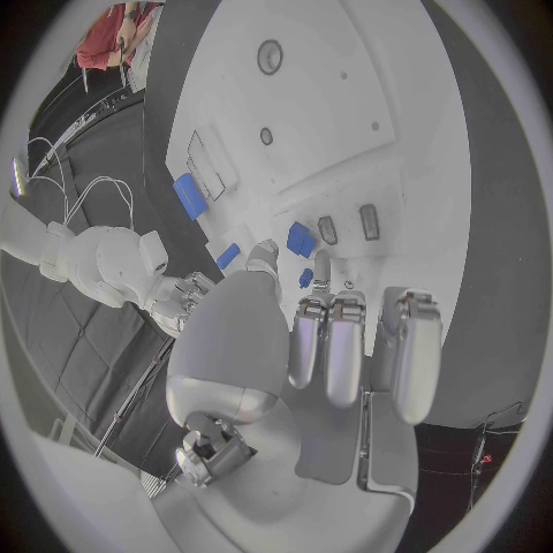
* **Distance (the spot at (219, 116), the blue block near (300, 239)):** 5.4 inches
* **the spot at (334, 180) depth estimate:** 4.4 inches
* **Euclidean the spot at (357, 126)–the spot at (356, 143):** 0.4 inches
* **sensor-to-tiny blue peg near (305, 278) distance:** 7.0 inches
* **measured depth of the blue block near (300, 239):** 5.5 inches
* **farther object (the spot at (356, 143) | the spot at (251, 226)):** The spot at (251, 226)
* **the spot at (219, 116) camera depth:** 5.1 inches
